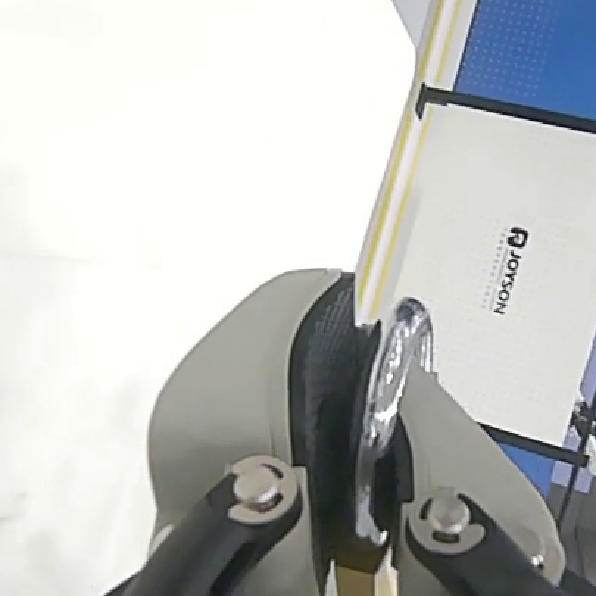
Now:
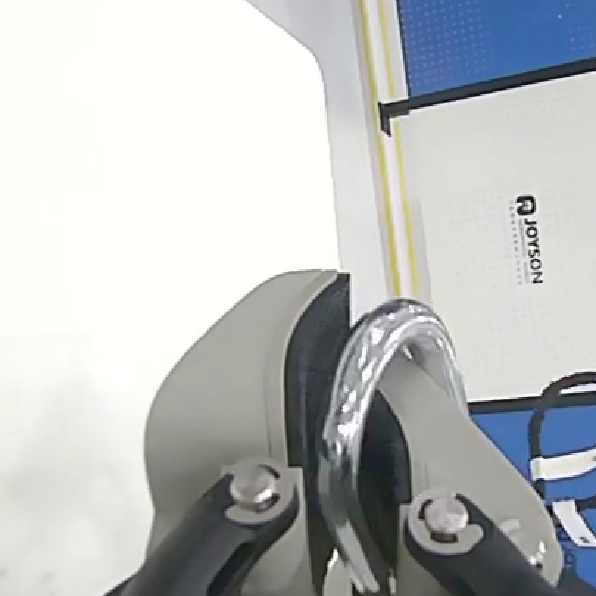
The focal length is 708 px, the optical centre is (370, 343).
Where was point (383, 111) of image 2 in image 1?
[424, 93]
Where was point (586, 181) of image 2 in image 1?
[578, 237]
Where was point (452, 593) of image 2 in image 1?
on the gripper
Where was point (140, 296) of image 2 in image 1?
[192, 247]
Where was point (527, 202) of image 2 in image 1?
[520, 235]
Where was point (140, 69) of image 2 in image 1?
[274, 28]
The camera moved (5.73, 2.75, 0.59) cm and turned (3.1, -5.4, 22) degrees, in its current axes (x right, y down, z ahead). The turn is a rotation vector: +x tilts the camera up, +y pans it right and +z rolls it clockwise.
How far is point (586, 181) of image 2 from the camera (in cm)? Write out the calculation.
In image 1: (578, 237)
Lens distortion: small
Corrected for the turn = (578, 237) rotated by (-3.1, 5.4, -22) degrees = (599, 188)
Shift in x = 599 − 586 = 13 px
Pixels from centre = 599 − 370 = 229 px
Depth = (focal length × move right − pixels from centre × move ahead) / shift = (708 × 5.73 − 229 × 0.59) / 13 = (4056.84 − 135.11) / 13 = 3921.73 / 13 = 301.7 cm
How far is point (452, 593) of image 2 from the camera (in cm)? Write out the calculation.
In image 1: it moves with the camera, so can't triangulate
Depth ≈ 8.6 cm
